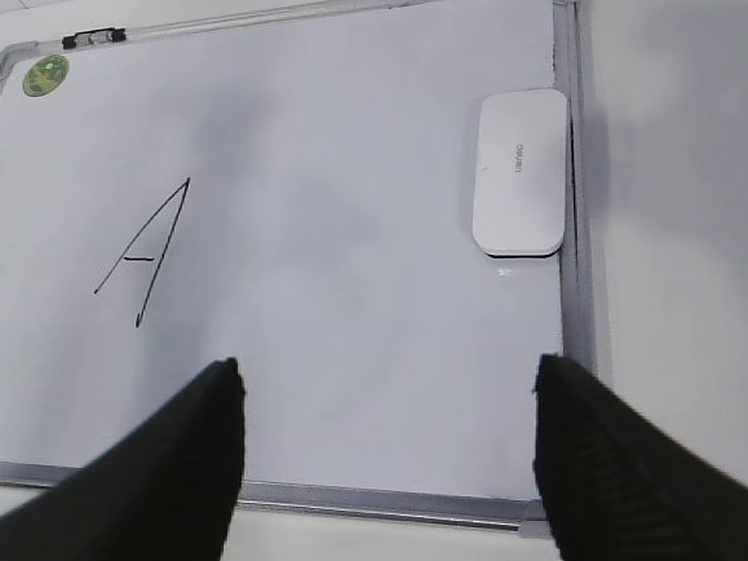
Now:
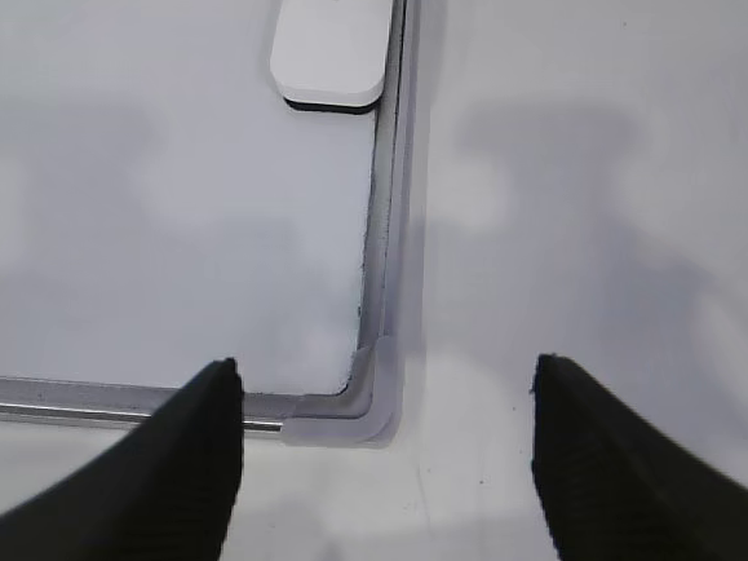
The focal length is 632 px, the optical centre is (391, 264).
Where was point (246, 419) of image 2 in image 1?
[491, 520]
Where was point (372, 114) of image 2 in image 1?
[556, 256]
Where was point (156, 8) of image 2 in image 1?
[376, 180]
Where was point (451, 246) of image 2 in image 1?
[635, 368]
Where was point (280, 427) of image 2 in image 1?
[518, 527]
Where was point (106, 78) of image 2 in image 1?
[349, 245]
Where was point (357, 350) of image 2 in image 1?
hidden
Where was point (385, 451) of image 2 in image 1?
hidden
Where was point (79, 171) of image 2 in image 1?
[343, 324]
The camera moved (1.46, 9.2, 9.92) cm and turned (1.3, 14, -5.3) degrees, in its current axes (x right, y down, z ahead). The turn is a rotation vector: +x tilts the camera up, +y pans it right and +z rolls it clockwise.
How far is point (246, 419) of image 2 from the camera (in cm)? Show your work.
Match in image 1: (491, 520)
Lens distortion: small
Corrected for the turn = (491, 520) rotated by (-1.3, -14, 5.3) degrees = (311, 537)
Parallax in y = 537 - 419 = 118 px
Pixels from centre = 537 - 264 = 273 px
Depth = (focal length * move down - pixels from centre * move ahead) / parallax = (632 * 9.2 - 273 * 9.92) / 118 = (5814.4 - 2708.16) / 118 = 3106.24 / 118 = 26.3 cm
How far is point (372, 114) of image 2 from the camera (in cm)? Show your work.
Match in image 1: (556, 256)
Lens distortion: small
Corrected for the turn = (556, 256) rotated by (-1.3, -14, 5.3) degrees = (398, 278)
Parallax in y = 278 - 114 = 164 px
Pixels from centre = 278 - 264 = 14 px
Depth = (focal length * move down - pixels from centre * move ahead) / parallax = (632 * 9.2 - 14 * 9.92) / 164 = (5814.4 - 138.88) / 164 = 5675.52 / 164 = 34.6 cm
